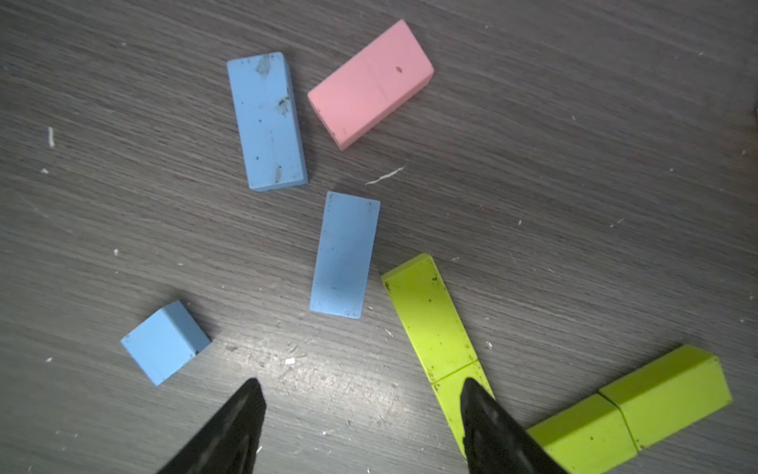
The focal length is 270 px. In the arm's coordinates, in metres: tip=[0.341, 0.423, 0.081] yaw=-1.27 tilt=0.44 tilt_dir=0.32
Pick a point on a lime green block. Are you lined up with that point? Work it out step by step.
Lime green block: at (672, 392)
Where the gripper would land: (370, 328)
Gap right in the picture ~ 0.167 m
Gap up in the picture ~ -0.028 m
Picture right, in the arm's axes = (cos(yaw), sin(yaw)) = (cos(-1.27), sin(-1.27)) = (0.296, -0.955)
Picture up, in the arm's axes = (-sin(yaw), cos(yaw)) = (0.955, 0.296)
Move = gap right * picture right + gap up * picture up = 0.167 * (0.296, -0.955) + (-0.028) * (0.955, 0.296) = (0.023, -0.168) m
New position = tip + move = (0.341, 0.423) + (0.023, -0.168) = (0.364, 0.255) m
Distance to move = sqrt(0.023**2 + (-0.168)**2) = 0.170 m
Lined up (within 0.02 m)? 0.170 >= 0.02, so no
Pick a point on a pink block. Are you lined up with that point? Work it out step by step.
Pink block: at (391, 70)
Where the gripper would land: (370, 328)
Gap right in the picture ~ 0.010 m
Gap up in the picture ~ 0.127 m
Picture right, in the arm's axes = (cos(yaw), sin(yaw)) = (cos(-1.27), sin(-1.27)) = (0.296, -0.955)
Picture up, in the arm's axes = (-sin(yaw), cos(yaw)) = (0.955, 0.296)
Move = gap right * picture right + gap up * picture up = 0.010 * (0.296, -0.955) + 0.127 * (0.955, 0.296) = (0.124, 0.028) m
New position = tip + move = (0.341, 0.423) + (0.124, 0.028) = (0.465, 0.451) m
Distance to move = sqrt(0.124**2 + 0.028**2) = 0.127 m
Lined up (within 0.02 m)? 0.127 >= 0.02, so no
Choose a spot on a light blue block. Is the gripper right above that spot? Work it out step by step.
Light blue block: at (259, 74)
Where the gripper would land: (370, 328)
Gap right in the picture ~ -0.055 m
Gap up in the picture ~ 0.125 m
Picture right, in the arm's axes = (cos(yaw), sin(yaw)) = (cos(-1.27), sin(-1.27)) = (0.296, -0.955)
Picture up, in the arm's axes = (-sin(yaw), cos(yaw)) = (0.955, 0.296)
Move = gap right * picture right + gap up * picture up = -0.055 * (0.296, -0.955) + 0.125 * (0.955, 0.296) = (0.103, 0.090) m
New position = tip + move = (0.341, 0.423) + (0.103, 0.090) = (0.444, 0.513) m
Distance to move = sqrt(0.103**2 + 0.090**2) = 0.137 m
Lined up (within 0.02 m)? 0.137 >= 0.02, so no
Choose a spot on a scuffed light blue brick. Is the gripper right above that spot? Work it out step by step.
Scuffed light blue brick: at (167, 341)
Where the gripper would land: (370, 328)
Gap right in the picture ~ -0.106 m
Gap up in the picture ~ -0.002 m
Picture right, in the arm's axes = (cos(yaw), sin(yaw)) = (cos(-1.27), sin(-1.27)) = (0.296, -0.955)
Picture up, in the arm's axes = (-sin(yaw), cos(yaw)) = (0.955, 0.296)
Move = gap right * picture right + gap up * picture up = -0.106 * (0.296, -0.955) + (-0.002) * (0.955, 0.296) = (-0.033, 0.101) m
New position = tip + move = (0.341, 0.423) + (-0.033, 0.101) = (0.308, 0.524) m
Distance to move = sqrt((-0.033)**2 + 0.101**2) = 0.106 m
Lined up (within 0.02 m)? 0.106 >= 0.02, so no
